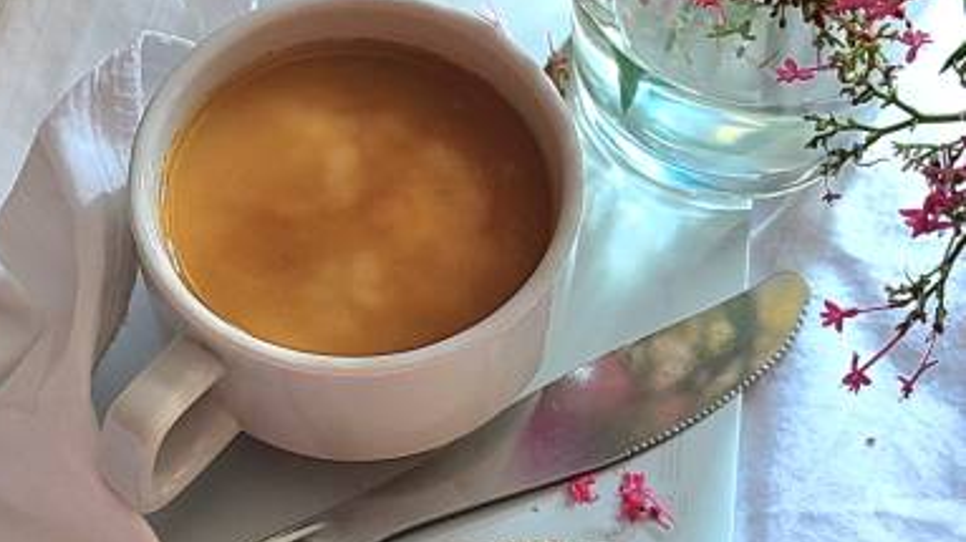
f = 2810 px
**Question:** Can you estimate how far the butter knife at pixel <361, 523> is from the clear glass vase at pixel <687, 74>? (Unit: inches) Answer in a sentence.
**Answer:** Going straight from the clear glass vase at pixel <687, 74> to the butter knife at pixel <361, 523> covers 4.6 inches.

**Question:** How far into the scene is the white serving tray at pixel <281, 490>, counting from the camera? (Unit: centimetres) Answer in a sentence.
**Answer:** The white serving tray at pixel <281, 490> lies at roughly 58.0 centimetres from the camera.

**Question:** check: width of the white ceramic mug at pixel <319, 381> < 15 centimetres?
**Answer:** yes

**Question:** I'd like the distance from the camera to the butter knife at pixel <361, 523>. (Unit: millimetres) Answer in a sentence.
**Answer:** Seen from the camera, the butter knife at pixel <361, 523> lies at a depth of 573 millimetres.

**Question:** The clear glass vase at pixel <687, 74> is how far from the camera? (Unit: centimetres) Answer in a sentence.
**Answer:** Seen from the camera, the clear glass vase at pixel <687, 74> lies at a depth of 58.9 centimetres.

